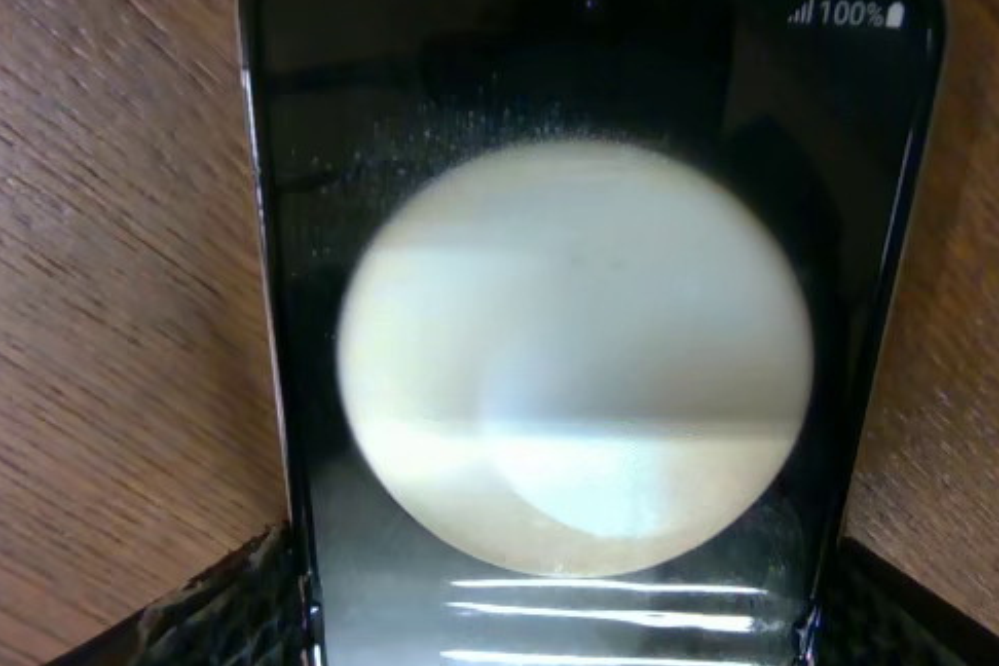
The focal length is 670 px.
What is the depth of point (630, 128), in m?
0.073
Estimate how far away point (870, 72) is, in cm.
7.2
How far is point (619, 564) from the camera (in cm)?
8.9
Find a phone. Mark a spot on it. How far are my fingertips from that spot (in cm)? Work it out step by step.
Where the fingertips would meet: pixel (566, 570), depth ≈ 9.5 cm
Phone: pixel (757, 66), depth ≈ 7.2 cm
Forward = object depth − fingertip depth = 7.2 − 9.5 = -2.3 cm
Right of the fingertips ≈ 2.1 cm
Down from the fingertips ≈ -6.2 cm
Straight-line distance = √(forward² + right² + down²) = √((-2.3)² + 2.1² + (-6.2)²) = 6.9 cm
